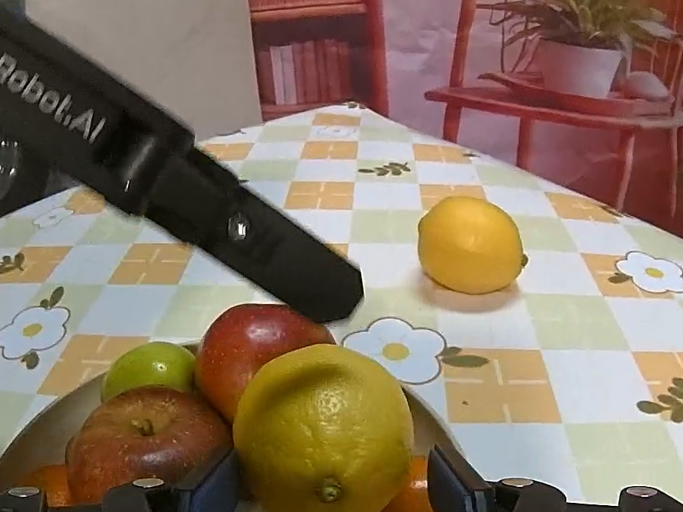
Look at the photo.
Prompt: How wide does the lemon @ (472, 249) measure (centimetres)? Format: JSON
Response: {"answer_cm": 6.1}

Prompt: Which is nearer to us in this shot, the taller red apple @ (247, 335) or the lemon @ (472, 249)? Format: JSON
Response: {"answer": "taller red apple"}

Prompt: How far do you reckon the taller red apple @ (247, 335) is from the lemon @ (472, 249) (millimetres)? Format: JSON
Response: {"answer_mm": 158}

